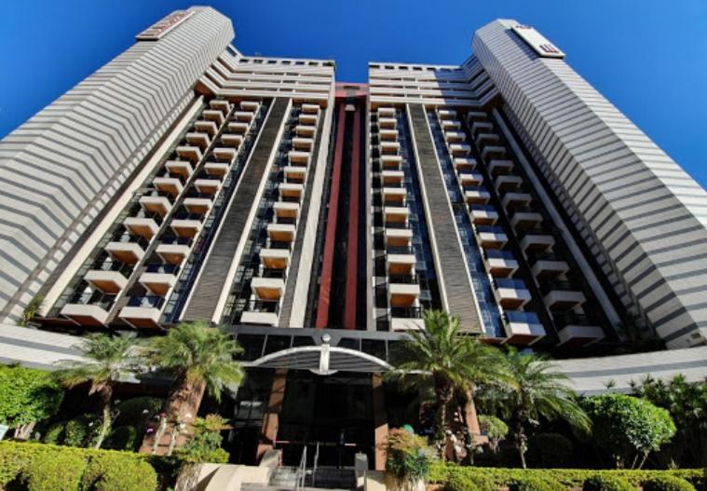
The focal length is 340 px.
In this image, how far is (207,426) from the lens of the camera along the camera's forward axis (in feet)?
46.0

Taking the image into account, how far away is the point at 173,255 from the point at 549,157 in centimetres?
4168

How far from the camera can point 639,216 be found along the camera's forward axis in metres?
29.1

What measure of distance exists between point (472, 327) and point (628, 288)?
1368 centimetres

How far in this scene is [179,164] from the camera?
40688 mm

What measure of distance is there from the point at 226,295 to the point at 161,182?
57.5 feet

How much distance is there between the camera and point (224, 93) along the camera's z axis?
56.4 meters

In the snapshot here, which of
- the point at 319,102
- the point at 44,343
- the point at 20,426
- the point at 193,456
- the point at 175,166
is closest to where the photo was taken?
the point at 193,456

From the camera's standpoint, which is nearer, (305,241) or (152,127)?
(305,241)

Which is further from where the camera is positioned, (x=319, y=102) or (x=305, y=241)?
(x=319, y=102)

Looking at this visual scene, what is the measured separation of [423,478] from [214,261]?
81.4 ft

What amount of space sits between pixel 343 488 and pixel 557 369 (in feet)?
52.6

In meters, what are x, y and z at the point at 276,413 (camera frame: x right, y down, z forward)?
(-4.47, 9.69, 19.89)

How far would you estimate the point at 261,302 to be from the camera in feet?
97.9

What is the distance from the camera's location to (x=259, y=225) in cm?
3666

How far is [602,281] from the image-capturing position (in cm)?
3114

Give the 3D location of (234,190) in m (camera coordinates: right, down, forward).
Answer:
(-13.56, -6.25, 39.12)

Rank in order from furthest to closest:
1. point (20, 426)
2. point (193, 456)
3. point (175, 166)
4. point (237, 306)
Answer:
1. point (175, 166)
2. point (237, 306)
3. point (20, 426)
4. point (193, 456)

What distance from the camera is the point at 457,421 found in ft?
57.1

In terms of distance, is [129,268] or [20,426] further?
[129,268]

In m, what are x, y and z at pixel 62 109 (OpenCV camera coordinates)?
(-30.72, -14.38, 36.38)

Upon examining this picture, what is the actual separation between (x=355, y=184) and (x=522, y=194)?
20271 millimetres

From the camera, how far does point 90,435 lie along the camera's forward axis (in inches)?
702
